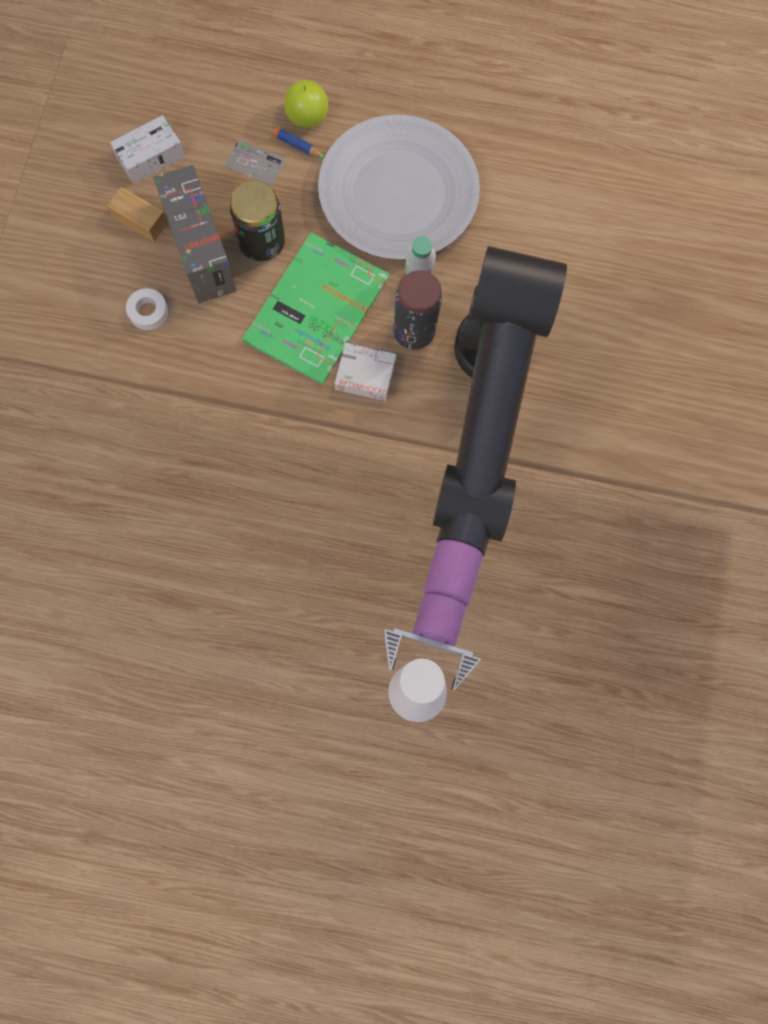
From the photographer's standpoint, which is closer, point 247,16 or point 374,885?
point 374,885

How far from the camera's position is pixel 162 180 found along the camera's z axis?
1.333 metres

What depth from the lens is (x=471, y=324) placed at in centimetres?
126.0

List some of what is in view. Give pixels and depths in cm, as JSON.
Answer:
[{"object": "box", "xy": [365, 371], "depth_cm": 135.0}, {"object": "jar", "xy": [257, 220], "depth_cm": 130.2}]

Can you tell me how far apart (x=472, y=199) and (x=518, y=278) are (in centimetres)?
43.8

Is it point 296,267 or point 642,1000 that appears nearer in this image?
point 296,267

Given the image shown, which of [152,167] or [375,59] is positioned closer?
[152,167]

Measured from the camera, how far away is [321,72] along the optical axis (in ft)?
7.538

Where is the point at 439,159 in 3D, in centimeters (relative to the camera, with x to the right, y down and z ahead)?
(9.1, -57.7, 145.4)

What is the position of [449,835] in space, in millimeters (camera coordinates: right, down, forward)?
(139, 688, 1890)

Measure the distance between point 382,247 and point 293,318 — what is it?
0.601 feet

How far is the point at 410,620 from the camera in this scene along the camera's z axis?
6.527ft

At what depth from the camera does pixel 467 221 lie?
141.4 centimetres

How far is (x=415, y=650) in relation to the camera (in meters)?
1.975

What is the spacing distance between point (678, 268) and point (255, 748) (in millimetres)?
1272

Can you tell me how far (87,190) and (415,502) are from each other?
0.964 m

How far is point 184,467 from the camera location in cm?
205.4

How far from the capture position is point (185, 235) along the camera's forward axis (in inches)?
51.72
